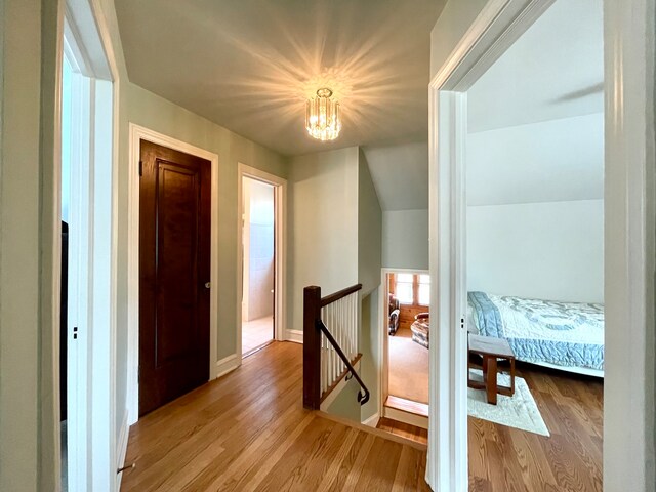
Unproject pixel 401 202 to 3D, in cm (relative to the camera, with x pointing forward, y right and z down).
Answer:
(405, 114, -68)

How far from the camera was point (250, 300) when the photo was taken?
4.92 metres

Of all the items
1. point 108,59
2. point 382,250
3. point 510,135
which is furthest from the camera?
point 382,250

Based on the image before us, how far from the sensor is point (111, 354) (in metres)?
1.26

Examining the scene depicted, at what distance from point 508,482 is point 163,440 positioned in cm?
216

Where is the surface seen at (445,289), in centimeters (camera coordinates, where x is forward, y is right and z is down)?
(132, 59, 22)

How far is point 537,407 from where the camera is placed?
2234mm

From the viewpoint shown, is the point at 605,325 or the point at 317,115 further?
the point at 317,115

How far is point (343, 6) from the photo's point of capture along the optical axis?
50.3 inches

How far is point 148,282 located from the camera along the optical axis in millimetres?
2014

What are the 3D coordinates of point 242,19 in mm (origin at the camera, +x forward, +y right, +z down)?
(1354, -446, -1179)

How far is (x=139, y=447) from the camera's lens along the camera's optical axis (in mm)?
1686

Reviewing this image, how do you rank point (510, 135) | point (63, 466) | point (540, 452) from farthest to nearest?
point (510, 135)
point (540, 452)
point (63, 466)

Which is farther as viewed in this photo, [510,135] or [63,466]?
[510,135]

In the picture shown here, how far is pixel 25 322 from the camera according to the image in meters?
0.49

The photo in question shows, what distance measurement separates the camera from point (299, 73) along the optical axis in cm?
179

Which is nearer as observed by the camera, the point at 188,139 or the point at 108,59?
the point at 108,59

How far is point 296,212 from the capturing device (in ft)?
11.8

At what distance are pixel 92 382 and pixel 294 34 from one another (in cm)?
203

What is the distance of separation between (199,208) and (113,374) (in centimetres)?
146

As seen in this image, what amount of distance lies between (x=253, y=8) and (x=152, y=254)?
5.80 feet

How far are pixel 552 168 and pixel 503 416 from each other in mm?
3081

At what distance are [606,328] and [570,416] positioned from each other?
2382 mm
